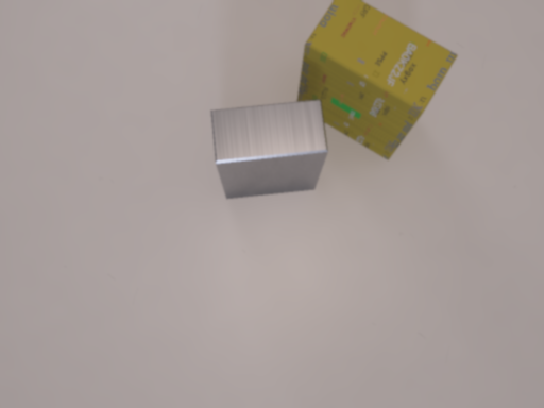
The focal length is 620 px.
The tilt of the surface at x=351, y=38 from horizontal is 0°.
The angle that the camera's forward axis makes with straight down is 11°.
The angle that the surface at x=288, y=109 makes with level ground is 0°.
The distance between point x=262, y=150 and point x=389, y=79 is 6.1 cm.
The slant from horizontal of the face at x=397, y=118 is 90°.
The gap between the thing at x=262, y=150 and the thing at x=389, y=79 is 1.6 cm.
